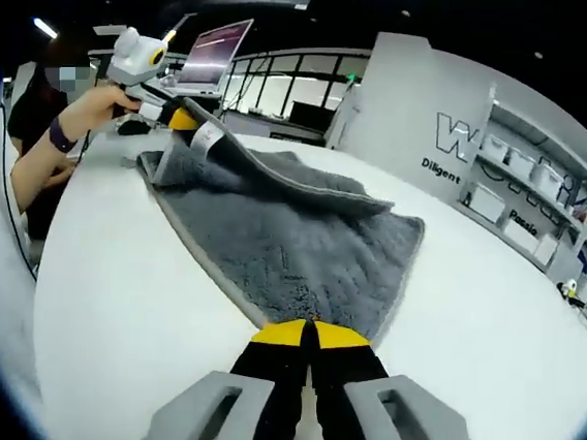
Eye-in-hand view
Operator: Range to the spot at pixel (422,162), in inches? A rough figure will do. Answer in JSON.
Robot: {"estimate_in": 91}
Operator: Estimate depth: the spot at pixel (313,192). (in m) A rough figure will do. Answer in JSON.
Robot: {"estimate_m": 0.25}
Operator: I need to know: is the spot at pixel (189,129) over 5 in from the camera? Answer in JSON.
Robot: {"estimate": true}
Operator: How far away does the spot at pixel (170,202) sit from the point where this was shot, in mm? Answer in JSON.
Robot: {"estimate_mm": 198}
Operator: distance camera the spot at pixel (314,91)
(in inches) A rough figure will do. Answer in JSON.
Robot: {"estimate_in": 151}
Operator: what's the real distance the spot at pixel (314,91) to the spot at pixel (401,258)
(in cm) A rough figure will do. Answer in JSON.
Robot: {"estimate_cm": 448}
